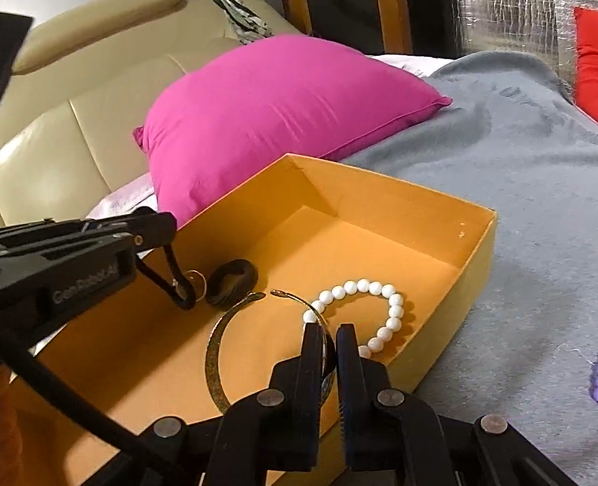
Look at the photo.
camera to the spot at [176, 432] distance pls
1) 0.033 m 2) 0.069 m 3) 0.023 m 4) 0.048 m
2
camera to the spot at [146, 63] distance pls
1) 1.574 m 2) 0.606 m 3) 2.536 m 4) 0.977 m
2
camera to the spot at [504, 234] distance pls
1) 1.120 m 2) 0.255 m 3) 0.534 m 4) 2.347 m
2
